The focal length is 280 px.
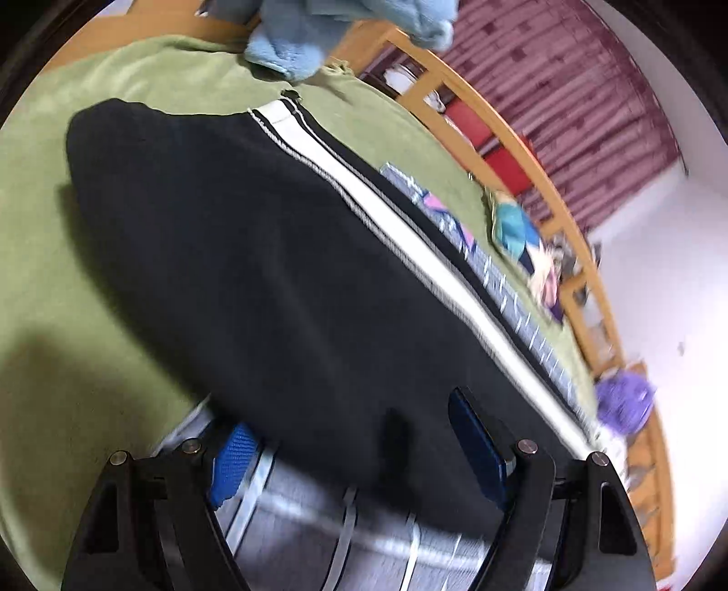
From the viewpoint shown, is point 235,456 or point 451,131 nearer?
point 235,456

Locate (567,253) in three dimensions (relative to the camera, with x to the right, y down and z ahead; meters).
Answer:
(1.537, -0.462, 1.615)

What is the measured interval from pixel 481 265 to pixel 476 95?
718mm

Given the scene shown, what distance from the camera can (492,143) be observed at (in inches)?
63.43

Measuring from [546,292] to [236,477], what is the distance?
79.9 centimetres

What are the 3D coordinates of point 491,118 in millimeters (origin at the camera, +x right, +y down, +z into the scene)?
(422, -628, 654)

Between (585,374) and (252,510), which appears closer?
(252,510)

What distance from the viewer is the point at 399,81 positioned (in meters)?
1.237

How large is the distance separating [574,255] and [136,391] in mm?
2293

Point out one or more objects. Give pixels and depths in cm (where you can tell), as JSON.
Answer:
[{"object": "patchwork pillow", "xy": [519, 227], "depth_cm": 59.3}, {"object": "purple plush", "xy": [624, 405]}, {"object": "green bedspread", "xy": [59, 273]}, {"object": "wooden bed rail", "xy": [501, 132], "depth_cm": 67.2}]

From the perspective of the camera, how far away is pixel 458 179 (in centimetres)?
65.6

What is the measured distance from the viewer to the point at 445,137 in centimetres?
75.6

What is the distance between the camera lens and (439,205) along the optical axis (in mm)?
357

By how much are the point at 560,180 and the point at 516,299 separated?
2.187 metres

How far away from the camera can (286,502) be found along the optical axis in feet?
0.263

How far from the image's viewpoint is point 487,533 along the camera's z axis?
0.117 meters

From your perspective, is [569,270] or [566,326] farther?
[569,270]

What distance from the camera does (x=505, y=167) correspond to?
163.6 centimetres
